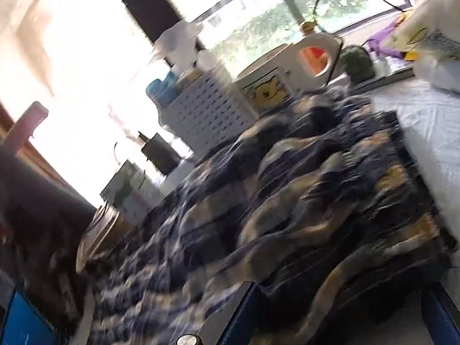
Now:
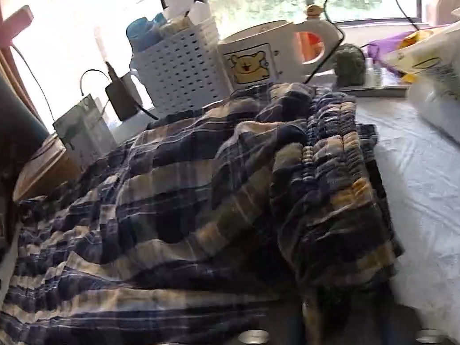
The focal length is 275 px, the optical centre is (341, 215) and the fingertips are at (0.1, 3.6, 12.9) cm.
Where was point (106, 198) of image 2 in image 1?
[168, 235]
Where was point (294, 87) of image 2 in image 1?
[315, 101]
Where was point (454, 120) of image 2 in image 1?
out of view
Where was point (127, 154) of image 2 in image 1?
[181, 194]
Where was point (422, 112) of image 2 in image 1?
[433, 82]
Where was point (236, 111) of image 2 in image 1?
[265, 128]
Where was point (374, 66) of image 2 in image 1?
[379, 57]
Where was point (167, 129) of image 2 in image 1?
[211, 161]
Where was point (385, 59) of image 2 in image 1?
[383, 47]
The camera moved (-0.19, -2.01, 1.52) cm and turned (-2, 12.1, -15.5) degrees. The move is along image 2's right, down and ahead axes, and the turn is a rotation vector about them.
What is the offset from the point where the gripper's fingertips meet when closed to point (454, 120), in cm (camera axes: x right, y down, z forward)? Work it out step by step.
Same point in image 1: out of view, so can't triangulate
Depth ≈ 18.2 cm
Right of the camera ≈ 8.3 cm
Down from the camera ≈ -7.0 cm
Offset = (right, down, depth) - fingertips = (8.3, -7.0, 18.2) - (0.1, 3.6, 12.9) = (8.2, -10.6, 5.3) cm
Between the fingers? no
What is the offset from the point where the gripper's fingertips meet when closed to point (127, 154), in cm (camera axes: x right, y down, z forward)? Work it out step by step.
Same point in image 1: (181, 194)
Lens distortion: too large to triangulate
Depth ≈ 19.6 cm
Right of the camera ≈ -20.2 cm
Down from the camera ≈ -5.8 cm
Offset = (right, down, depth) - fingertips = (-20.2, -5.8, 19.6) - (0.1, 3.6, 12.9) = (-20.3, -9.4, 6.7) cm
Between the fingers? no
